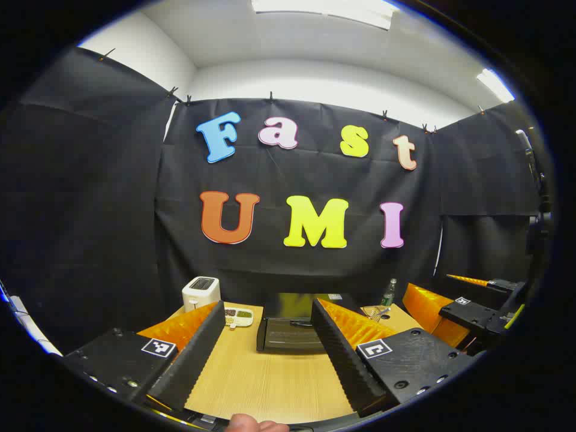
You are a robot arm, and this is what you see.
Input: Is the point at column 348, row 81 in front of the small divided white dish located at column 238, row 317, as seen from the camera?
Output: No
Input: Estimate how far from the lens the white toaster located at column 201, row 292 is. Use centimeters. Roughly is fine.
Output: The depth is 59cm.
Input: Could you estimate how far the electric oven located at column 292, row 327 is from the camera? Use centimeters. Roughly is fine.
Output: That's 44cm.
